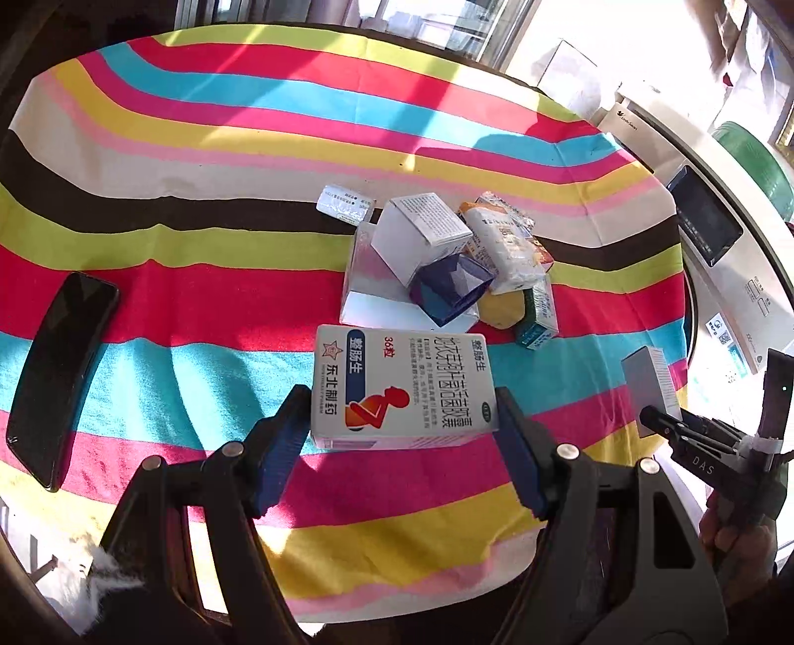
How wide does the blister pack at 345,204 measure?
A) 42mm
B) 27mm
B) 27mm
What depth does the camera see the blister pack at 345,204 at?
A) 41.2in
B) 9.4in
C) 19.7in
B) 9.4in
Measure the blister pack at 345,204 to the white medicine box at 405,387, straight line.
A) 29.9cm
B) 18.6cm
B) 18.6cm
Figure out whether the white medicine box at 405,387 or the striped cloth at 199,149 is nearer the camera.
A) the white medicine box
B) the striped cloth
A) the white medicine box
